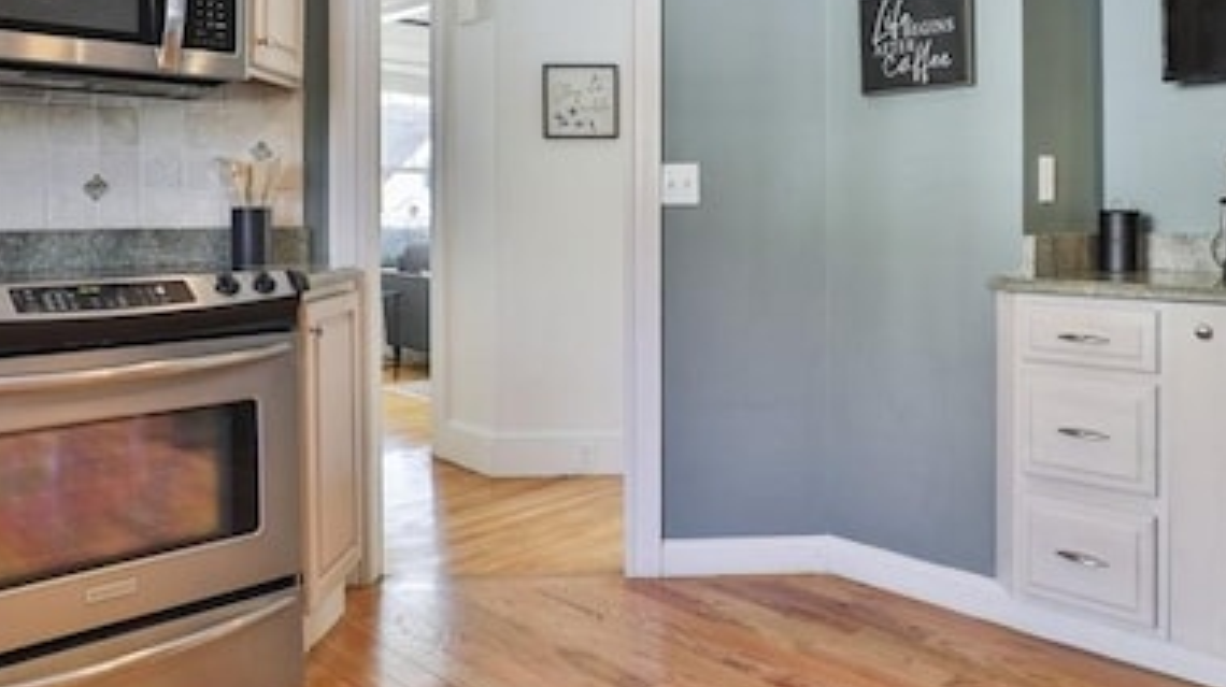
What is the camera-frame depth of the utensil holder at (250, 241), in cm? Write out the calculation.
Edge pixels: (250, 205), (250, 270)
Physical size parallel to the image plane ≈ 16.4 cm
Apparent size = 270 - 205 = 65 px
Focal length ≈ 1040 px
Distance from the camera = focal length * physical size / apparent size = 1040 * 16.4 / 65 = 262.4 cm
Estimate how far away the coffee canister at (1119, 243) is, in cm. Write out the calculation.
Edge pixels: (1122, 207), (1122, 278)
Physical size parallel to the image plane ≈ 19.1 cm
Apparent size = 278 - 207 = 71 px
Distance from the camera = focal length * physical size / apparent size = 1040 * 19.1 / 71 = 279.8 cm
